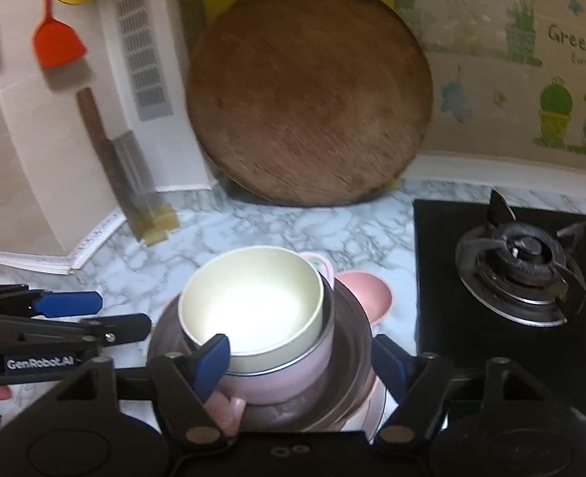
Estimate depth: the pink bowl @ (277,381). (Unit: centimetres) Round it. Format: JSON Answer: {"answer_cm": 21}
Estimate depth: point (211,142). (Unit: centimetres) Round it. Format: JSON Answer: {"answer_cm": 53}
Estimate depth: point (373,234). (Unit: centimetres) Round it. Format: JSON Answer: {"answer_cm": 50}
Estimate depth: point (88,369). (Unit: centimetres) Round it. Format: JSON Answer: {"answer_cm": 7}
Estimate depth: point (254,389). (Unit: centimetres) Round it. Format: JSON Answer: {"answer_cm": 22}
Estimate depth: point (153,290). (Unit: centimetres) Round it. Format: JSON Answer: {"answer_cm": 46}
